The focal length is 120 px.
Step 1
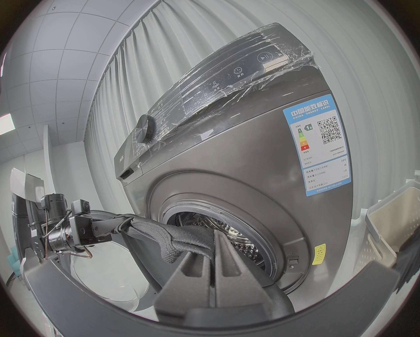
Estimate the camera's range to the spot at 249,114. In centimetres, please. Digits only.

13.4

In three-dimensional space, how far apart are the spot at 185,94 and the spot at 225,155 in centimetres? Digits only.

11.7

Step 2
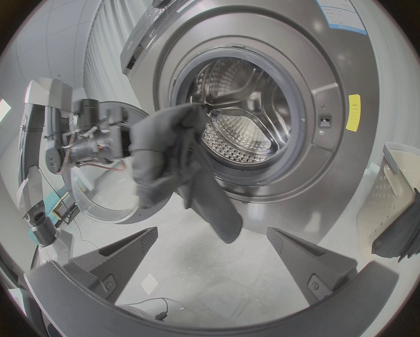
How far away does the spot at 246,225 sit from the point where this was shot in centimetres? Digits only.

45.9

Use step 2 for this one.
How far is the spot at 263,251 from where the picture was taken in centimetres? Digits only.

39.4

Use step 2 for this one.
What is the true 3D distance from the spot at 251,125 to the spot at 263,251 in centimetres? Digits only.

55.9

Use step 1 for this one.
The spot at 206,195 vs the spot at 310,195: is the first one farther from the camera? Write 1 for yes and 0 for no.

1

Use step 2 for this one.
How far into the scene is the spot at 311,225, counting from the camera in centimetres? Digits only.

25.8

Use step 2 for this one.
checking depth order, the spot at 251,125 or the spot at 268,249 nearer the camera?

spot at 268,249

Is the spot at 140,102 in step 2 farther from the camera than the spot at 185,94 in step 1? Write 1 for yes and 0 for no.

1

